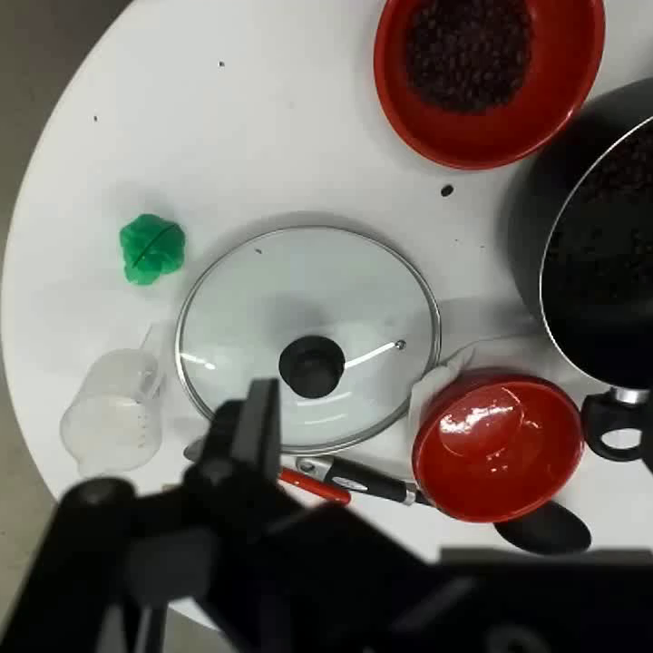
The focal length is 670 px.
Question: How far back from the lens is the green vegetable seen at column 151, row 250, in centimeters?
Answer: 51.2 centimeters

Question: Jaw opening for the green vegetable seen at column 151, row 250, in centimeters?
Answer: 4.9 centimeters

